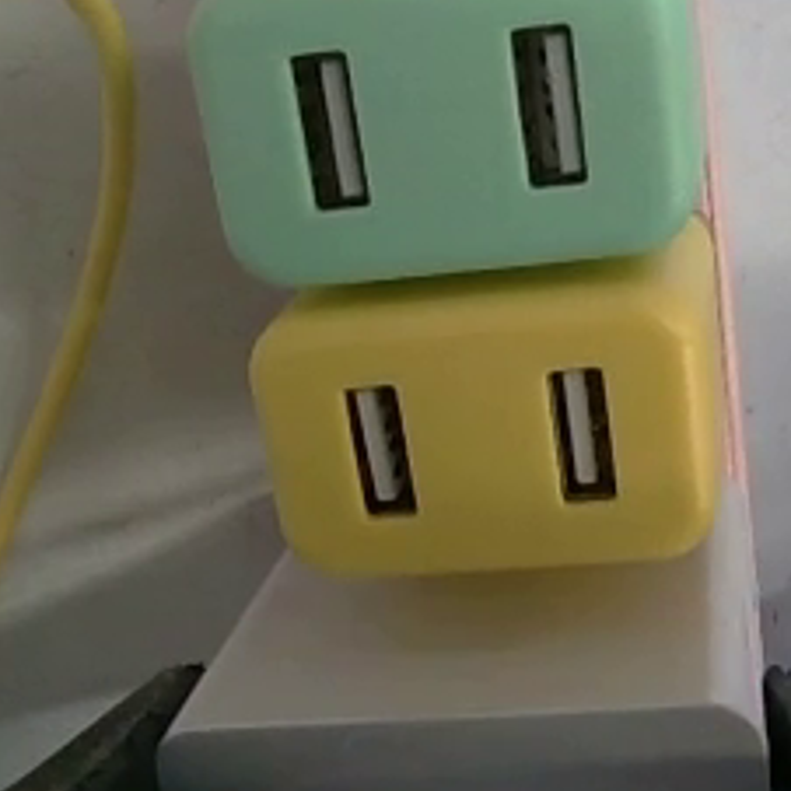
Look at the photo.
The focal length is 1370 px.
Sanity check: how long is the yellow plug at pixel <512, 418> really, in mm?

39 mm.

